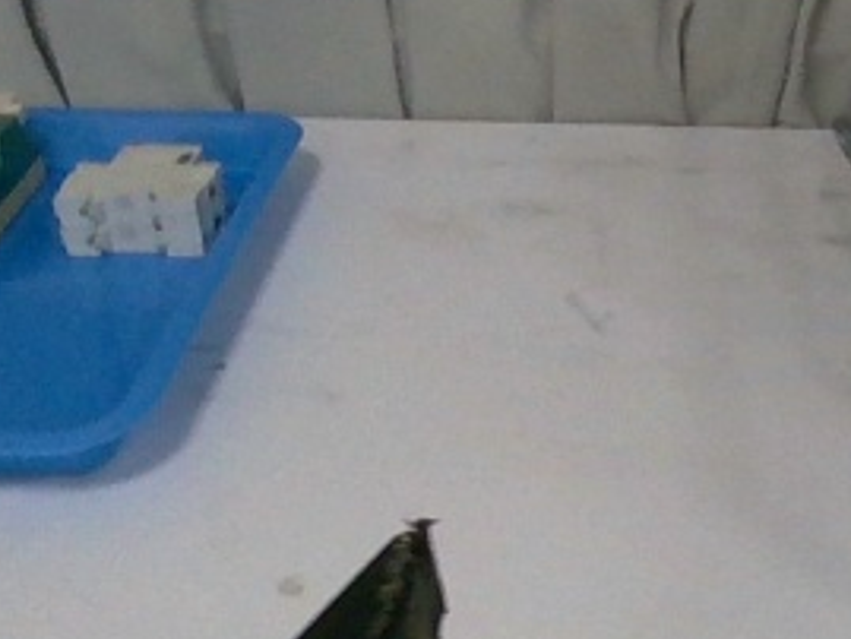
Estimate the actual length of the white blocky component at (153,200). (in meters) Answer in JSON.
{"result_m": 0.085}
